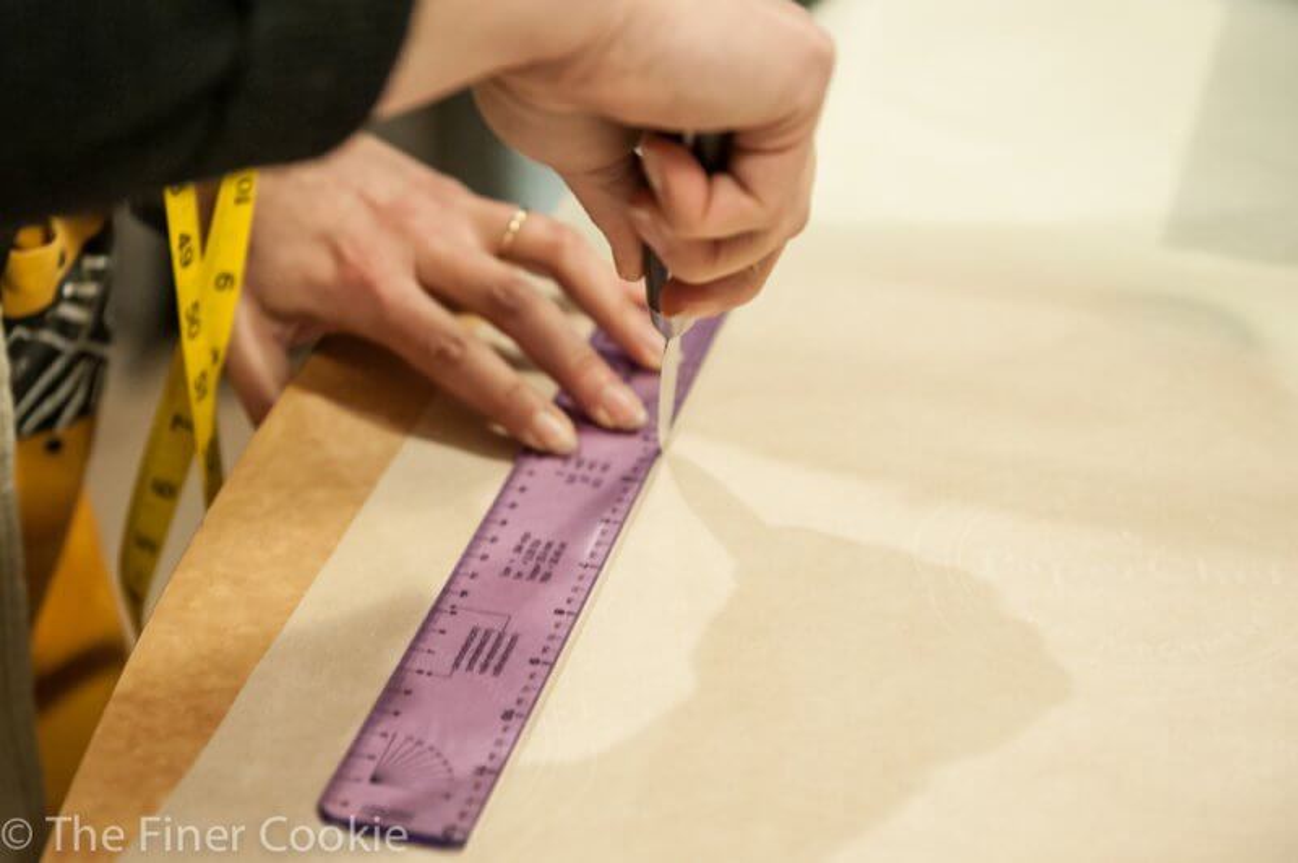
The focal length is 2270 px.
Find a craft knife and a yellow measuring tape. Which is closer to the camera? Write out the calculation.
Craft knife: at (657, 279), depth ~ 72.9 cm
Yellow measuring tape: at (189, 372), depth ~ 83.4 cm
Depths: 72.9 < 83.4
Closer: craft knife
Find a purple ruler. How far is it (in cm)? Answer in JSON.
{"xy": [500, 626], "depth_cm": 75.1}
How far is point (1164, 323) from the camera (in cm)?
88.8
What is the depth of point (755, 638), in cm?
74.2
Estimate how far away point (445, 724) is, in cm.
71.6
